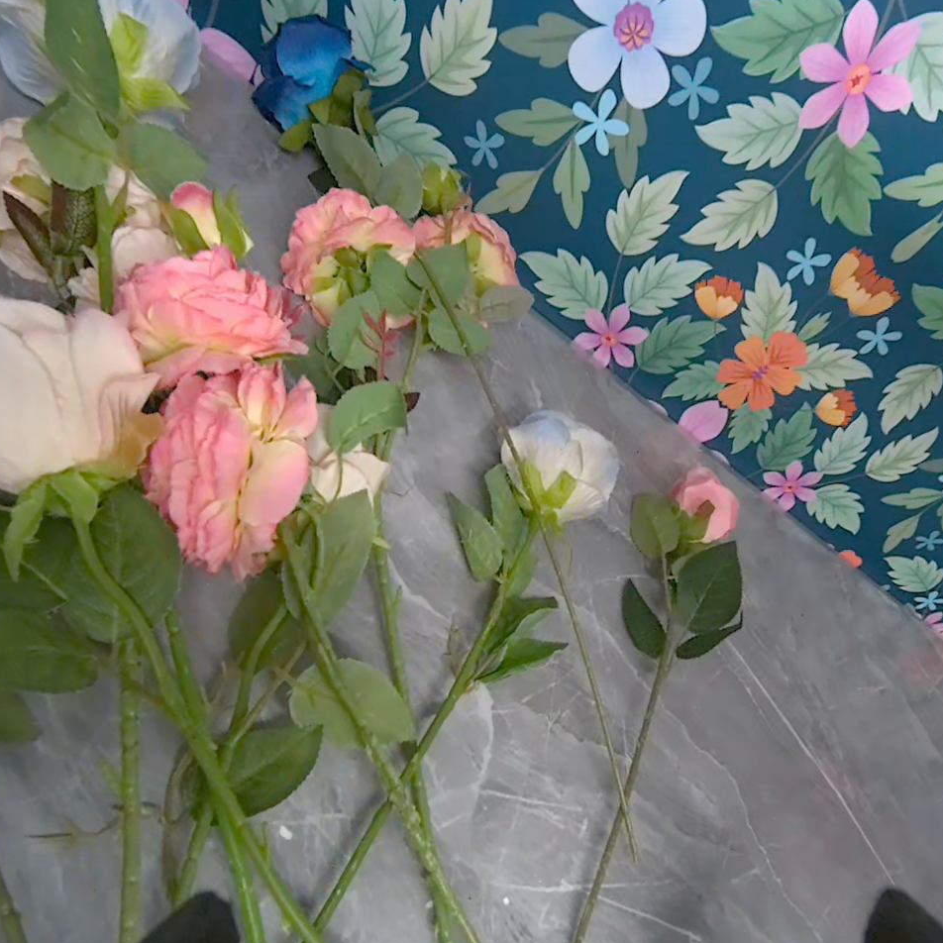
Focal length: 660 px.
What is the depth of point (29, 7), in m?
0.273
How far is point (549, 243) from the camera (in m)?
0.523
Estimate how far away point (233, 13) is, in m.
0.437
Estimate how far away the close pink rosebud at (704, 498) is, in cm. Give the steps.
Physical size ≈ 5.5 cm
Edge pixels: (686, 474), (729, 533)
Size in the image = √((729 - 686)² + (533 - 474)²) = 73 px
Distance = focal length × physical size / size in the image = 660 × 5.5 / 73 = 49.7 cm
